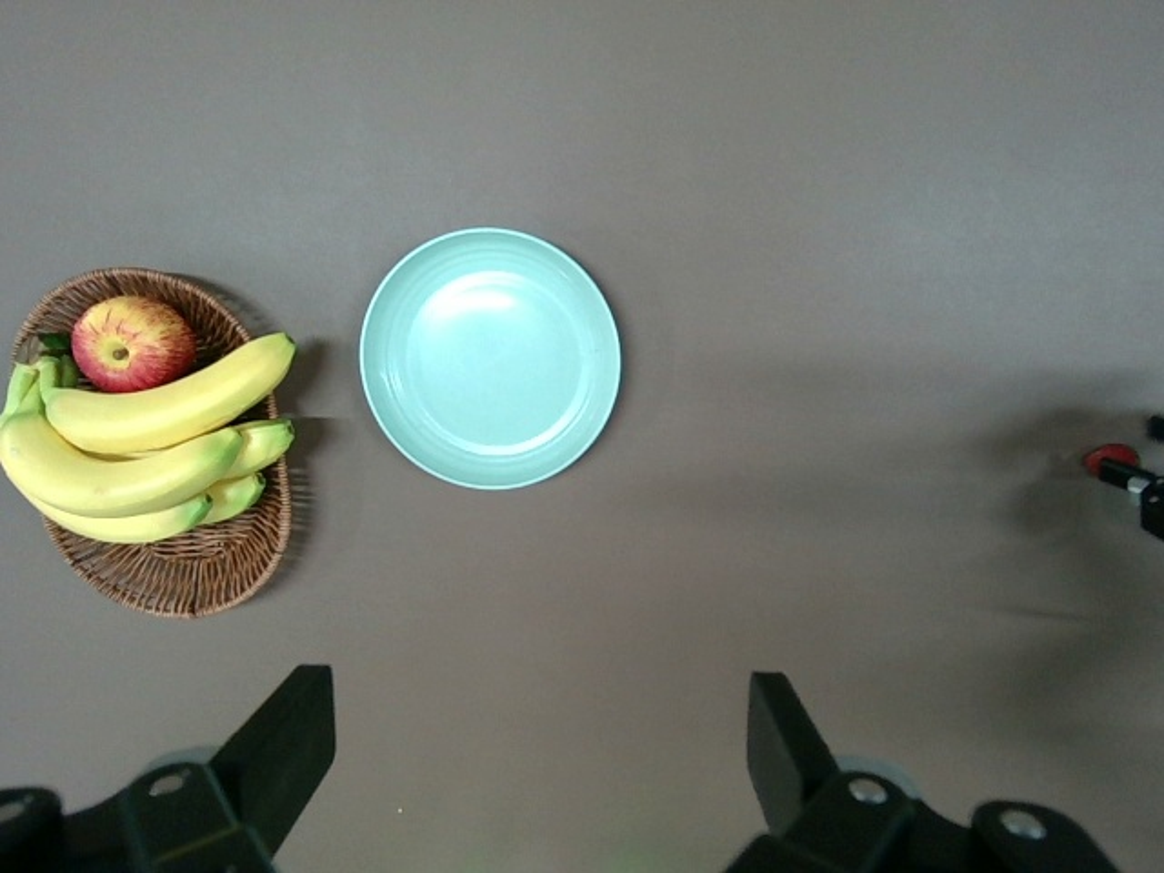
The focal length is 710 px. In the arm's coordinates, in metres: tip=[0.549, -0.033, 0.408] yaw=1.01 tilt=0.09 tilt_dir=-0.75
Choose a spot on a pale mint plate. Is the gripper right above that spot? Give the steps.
Pale mint plate: pixel (491, 359)
Where the gripper would land: (582, 438)
Error right in the image ≈ -0.070 m
Error up in the image ≈ 0.062 m
Image right, in the arm's axes = (cos(yaw), sin(yaw)) = (cos(1.01), sin(1.01)) = (0.532, 0.847)
Image up, in the arm's axes = (-sin(yaw), cos(yaw)) = (-0.847, 0.532)
Move = error right · image right + error up · image up = -0.070 · (0.532, 0.847) + 0.062 · (-0.847, 0.532) = (-0.090, -0.026) m
Goal = tip + move = (0.549, -0.033) + (-0.090, -0.026) = (0.459, -0.059) m
Distance to move = √((-0.090)² + (-0.026)²) = 0.094 m
Lined up (within 0.02 m)? 0.094 ≥ 0.02, so no
